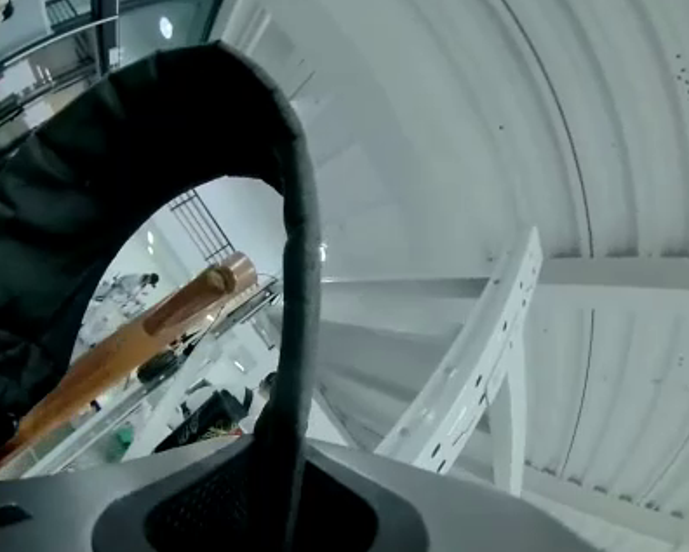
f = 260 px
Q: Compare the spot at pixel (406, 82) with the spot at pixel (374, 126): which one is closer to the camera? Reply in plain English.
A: That would be the spot at pixel (406, 82).
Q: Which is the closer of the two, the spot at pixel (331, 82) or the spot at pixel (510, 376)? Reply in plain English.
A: The spot at pixel (510, 376) is the nearer one.
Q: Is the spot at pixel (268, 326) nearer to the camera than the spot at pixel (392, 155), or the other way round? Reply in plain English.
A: The spot at pixel (268, 326).
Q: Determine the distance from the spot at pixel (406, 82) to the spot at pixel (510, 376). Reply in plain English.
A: That's roughly 1.22 m.
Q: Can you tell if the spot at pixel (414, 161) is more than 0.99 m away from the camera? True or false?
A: true
